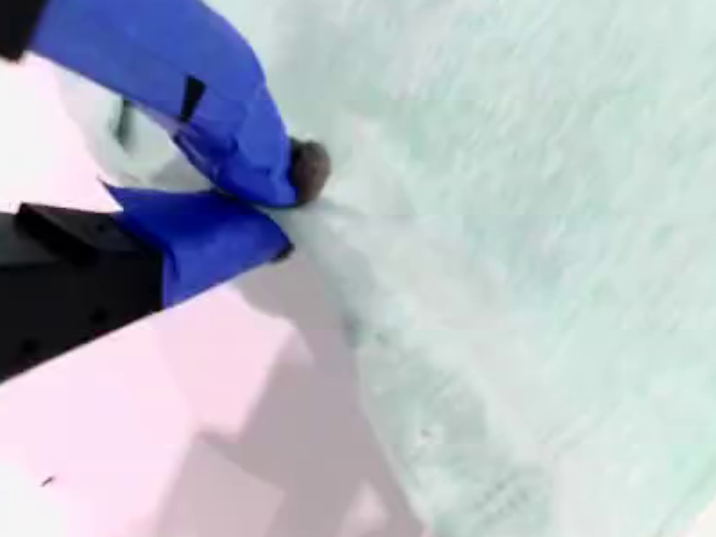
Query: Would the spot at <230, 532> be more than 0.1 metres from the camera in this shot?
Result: Yes
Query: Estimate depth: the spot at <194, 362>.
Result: 0.186 metres
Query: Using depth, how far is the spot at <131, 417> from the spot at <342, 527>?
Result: 0.069 metres
